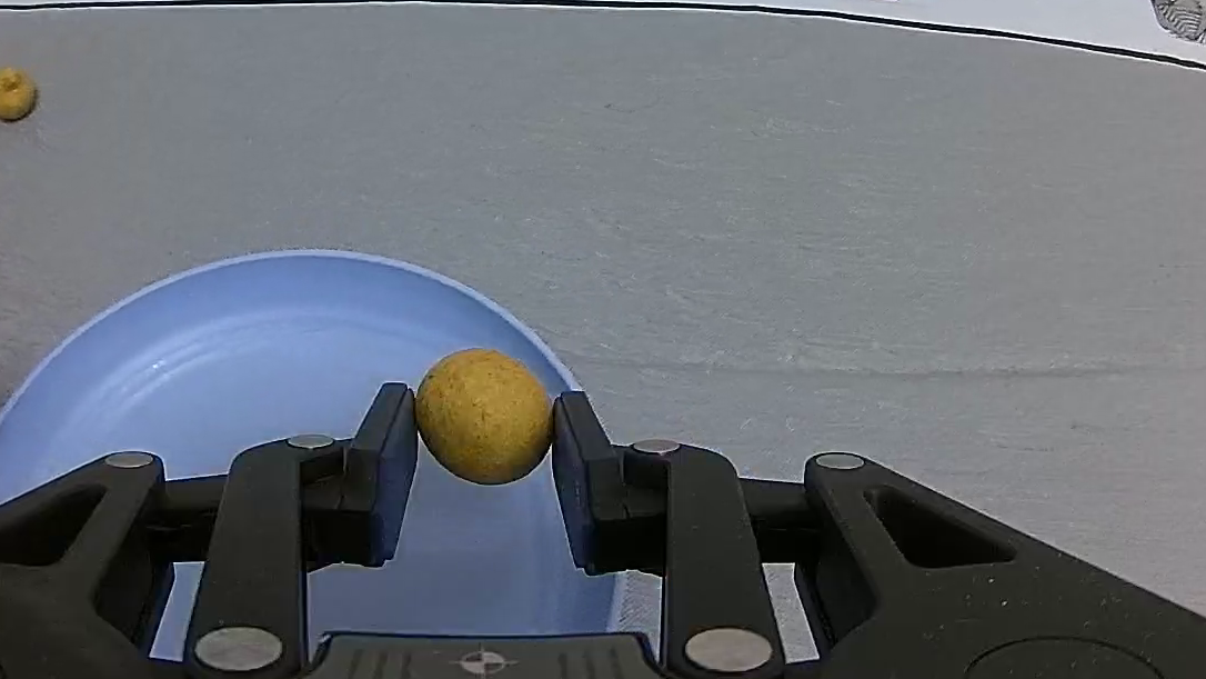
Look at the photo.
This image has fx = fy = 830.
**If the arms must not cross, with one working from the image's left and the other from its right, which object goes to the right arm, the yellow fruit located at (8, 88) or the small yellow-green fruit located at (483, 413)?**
the small yellow-green fruit

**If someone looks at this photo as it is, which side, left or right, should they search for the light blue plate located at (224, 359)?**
left

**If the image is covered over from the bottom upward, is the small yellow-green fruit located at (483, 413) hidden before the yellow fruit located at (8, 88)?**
yes

